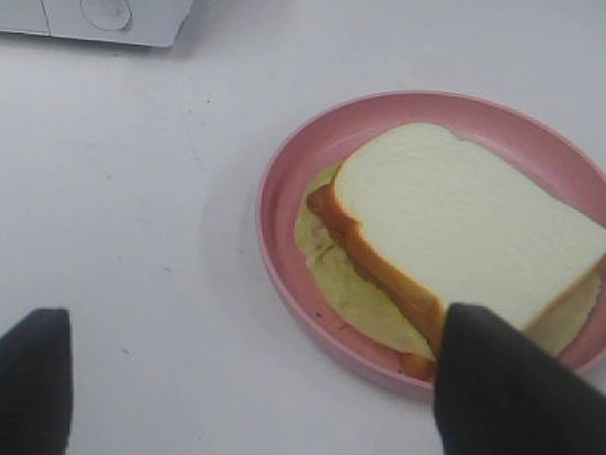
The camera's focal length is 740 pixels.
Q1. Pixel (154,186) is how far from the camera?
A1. 46.7 centimeters

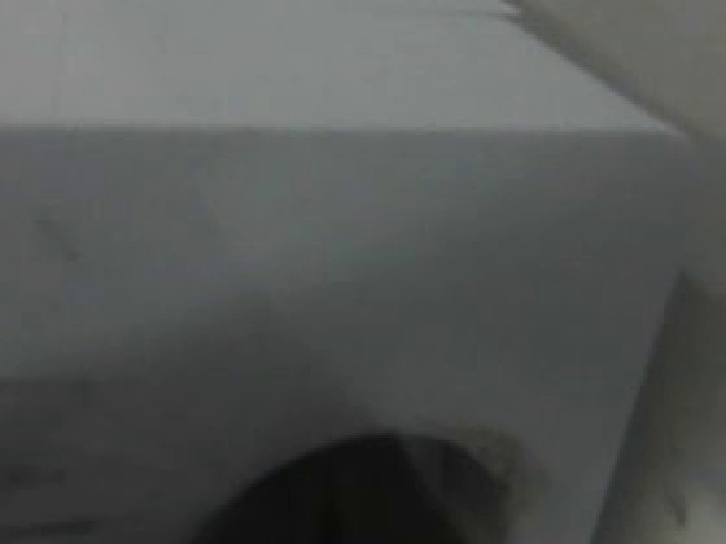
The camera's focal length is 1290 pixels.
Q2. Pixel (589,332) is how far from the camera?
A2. 11.8 centimeters

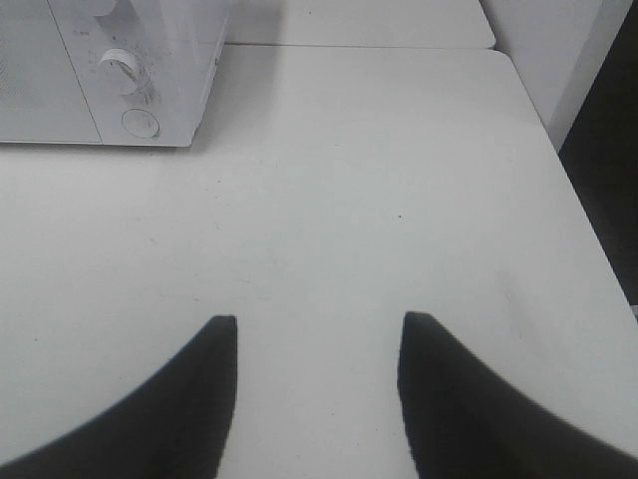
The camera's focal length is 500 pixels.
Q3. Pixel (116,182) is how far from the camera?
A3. 51.6 centimeters

